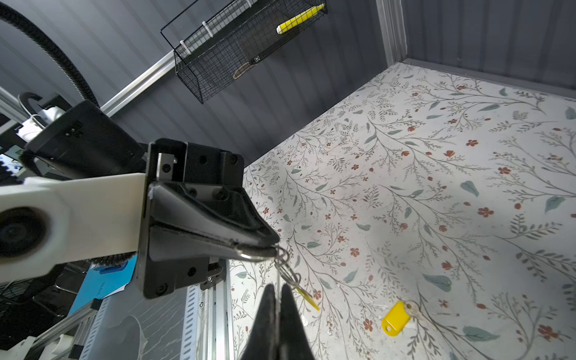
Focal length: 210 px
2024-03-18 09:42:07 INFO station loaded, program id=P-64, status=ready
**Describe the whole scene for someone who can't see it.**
A black and white robot arm reaches in from the left over a surface covered in a pattern of leaves and small red flowers. A small yellow object lies on the surface, and the dark tips of a gripper show at the bottom edge. Behind it are grey panels, with a black wire basket hanging on one of them.

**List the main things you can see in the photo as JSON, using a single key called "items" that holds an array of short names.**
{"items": ["floral-patterned surface", "black and white robot arm", "black wire basket", "yellow object on the surface", "grey wall panels"]}

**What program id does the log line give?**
The program id in the log line is P-64.

**How far does the camera sit from the point at pixel [306, 297]? Answer in cm.**
36.1

**From the camera's point of view, which is nearer: point [208, 350] or point [346, 158]?**
point [208, 350]

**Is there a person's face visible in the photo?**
No, there is no person's face in view.

**Does the camera see point [99, 248] at a greater distance than point [421, 136]? (Y/N)**
N

